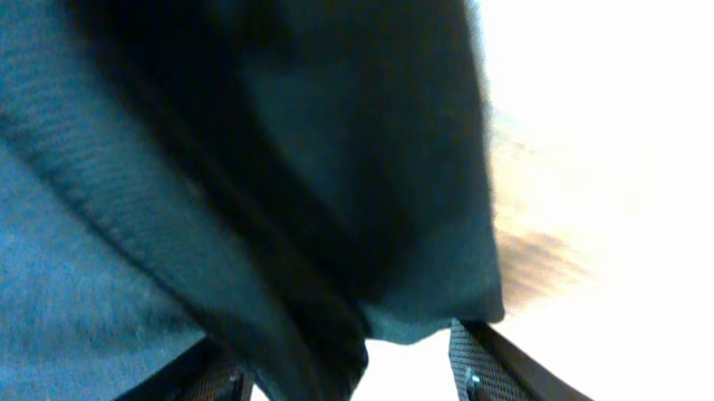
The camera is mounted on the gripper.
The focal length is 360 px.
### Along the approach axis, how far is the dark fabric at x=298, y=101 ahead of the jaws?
about 0.019 m

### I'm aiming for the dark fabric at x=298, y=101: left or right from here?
left

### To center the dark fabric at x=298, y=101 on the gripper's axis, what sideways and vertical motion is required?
0.014 m to the left, 0.056 m up

